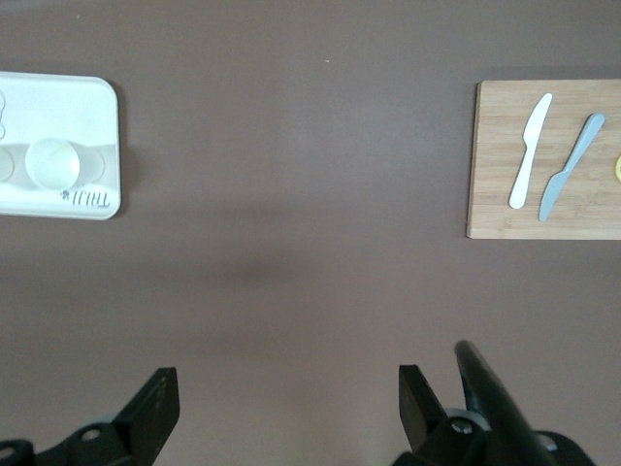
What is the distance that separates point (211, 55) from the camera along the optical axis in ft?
1.86

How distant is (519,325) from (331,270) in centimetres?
32.9

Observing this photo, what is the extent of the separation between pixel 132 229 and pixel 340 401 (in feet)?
1.51

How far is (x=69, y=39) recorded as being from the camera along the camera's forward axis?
22.45 inches

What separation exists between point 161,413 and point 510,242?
600 mm

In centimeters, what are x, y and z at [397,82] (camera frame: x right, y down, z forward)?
(12.8, -23.0, 56.5)

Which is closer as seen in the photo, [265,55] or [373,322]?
[265,55]

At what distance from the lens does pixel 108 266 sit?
631 millimetres

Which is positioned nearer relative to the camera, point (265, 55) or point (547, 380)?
point (265, 55)

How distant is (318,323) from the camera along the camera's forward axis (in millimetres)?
635

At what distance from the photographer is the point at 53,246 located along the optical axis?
2.061 ft

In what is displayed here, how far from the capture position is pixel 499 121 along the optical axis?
56.0cm

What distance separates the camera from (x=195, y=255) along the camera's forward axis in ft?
2.04

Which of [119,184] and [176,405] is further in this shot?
[119,184]

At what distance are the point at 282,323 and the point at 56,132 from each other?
1.569 ft

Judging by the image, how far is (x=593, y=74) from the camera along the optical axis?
554 millimetres

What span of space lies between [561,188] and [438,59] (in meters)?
0.27

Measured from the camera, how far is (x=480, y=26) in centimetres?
54.8

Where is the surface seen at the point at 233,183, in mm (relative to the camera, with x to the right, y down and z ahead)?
(-127, -82, 600)

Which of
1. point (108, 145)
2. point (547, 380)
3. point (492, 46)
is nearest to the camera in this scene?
point (492, 46)

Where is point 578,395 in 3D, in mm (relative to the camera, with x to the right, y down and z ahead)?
(459, 278, 642)

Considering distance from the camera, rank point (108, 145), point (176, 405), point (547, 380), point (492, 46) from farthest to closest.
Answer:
point (547, 380), point (108, 145), point (492, 46), point (176, 405)

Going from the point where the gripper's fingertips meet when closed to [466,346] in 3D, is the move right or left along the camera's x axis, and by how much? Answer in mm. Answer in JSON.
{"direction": "right", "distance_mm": 69}

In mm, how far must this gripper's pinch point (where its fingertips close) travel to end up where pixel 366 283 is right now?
468

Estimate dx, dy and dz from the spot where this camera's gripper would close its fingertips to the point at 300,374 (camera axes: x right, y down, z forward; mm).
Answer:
(-11, 183, 488)

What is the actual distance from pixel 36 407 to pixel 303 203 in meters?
0.62

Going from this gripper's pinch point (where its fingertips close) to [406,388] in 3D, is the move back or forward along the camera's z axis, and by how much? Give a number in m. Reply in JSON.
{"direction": "back", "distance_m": 0.029}
